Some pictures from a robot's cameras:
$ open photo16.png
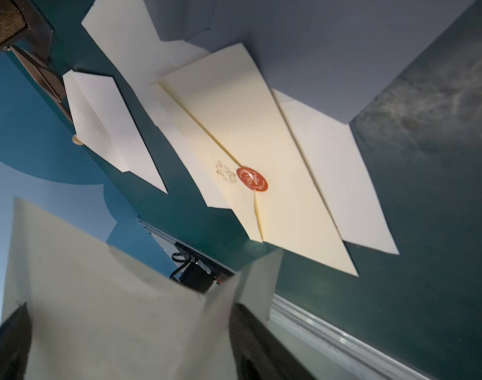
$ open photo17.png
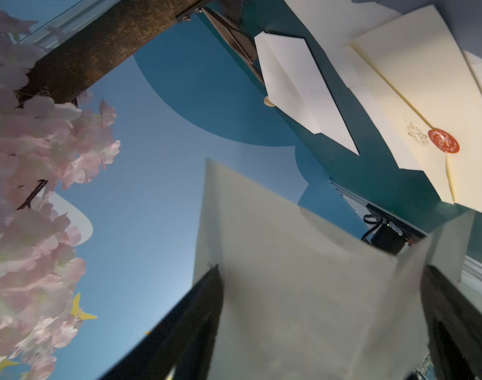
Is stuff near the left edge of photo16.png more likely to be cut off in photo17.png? no
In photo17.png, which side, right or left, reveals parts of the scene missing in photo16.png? left
